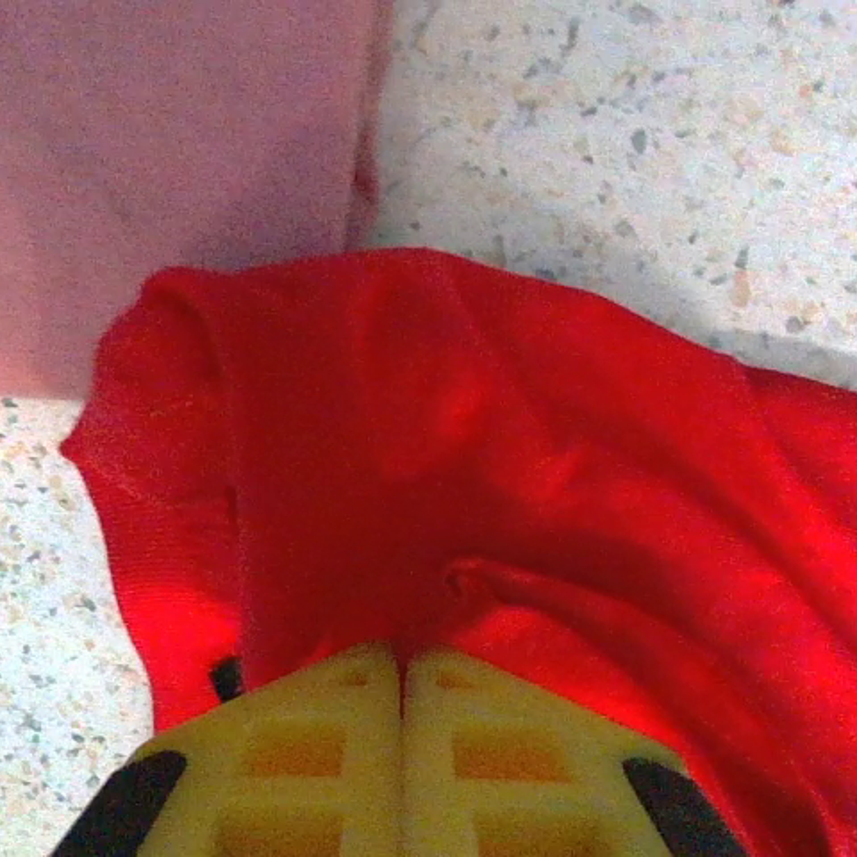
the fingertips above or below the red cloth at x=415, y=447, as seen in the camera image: Below.
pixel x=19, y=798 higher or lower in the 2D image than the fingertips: Lower.
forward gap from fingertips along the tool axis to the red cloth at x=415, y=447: 3.4 centimetres.
